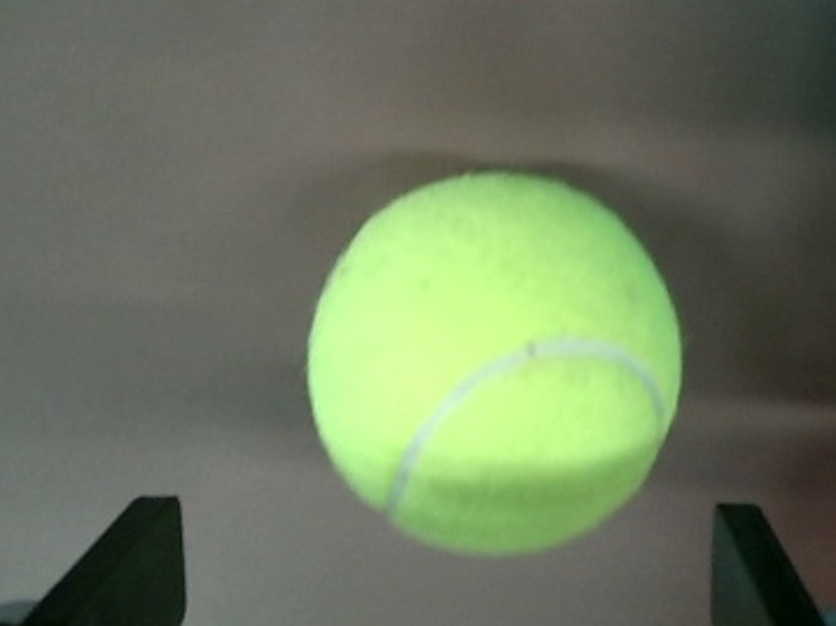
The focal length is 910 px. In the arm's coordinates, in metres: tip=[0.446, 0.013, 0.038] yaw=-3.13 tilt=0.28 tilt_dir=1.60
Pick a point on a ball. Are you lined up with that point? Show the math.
Ball: pixel (493, 358)
Going straight down, the gripper lands at: (455, 524)
Gap right in the image ≈ 0.008 m
Gap up in the image ≈ 0.040 m
Image right, in the arm's axes = (cos(yaw), sin(yaw)) = (cos(-3.13), sin(-3.13)) = (-1.000, -0.012)
Image up, in the arm's axes = (-sin(yaw), cos(yaw)) = (0.012, -1.000)
Move = gap right * image right + gap up * image up = 0.008 * (-1.000, -0.012) + 0.040 * (0.012, -1.000) = (-0.008, -0.040) m
Goal = tip + move = (0.446, 0.013) + (-0.008, -0.040) = (0.438, -0.027) m
Length of the move = sqrt((-0.008)^2 + (-0.040)^2) = 0.041 m
Lined up (within 0.02 m)? 0.041 >= 0.02, so no
